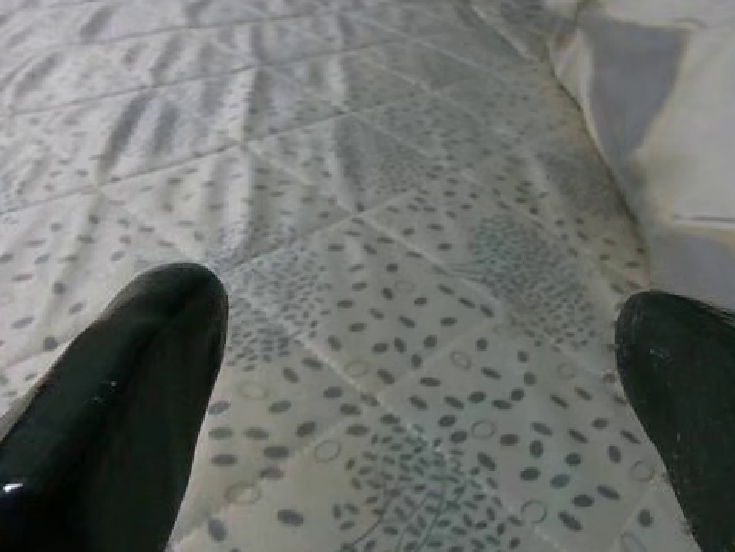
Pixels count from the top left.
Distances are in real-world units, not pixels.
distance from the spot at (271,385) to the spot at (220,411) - 23 mm
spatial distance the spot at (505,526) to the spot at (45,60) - 458 mm
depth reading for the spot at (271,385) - 258 mm
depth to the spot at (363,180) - 402 mm
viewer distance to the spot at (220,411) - 245 mm
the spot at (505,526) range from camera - 225 mm
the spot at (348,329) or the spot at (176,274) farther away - the spot at (348,329)
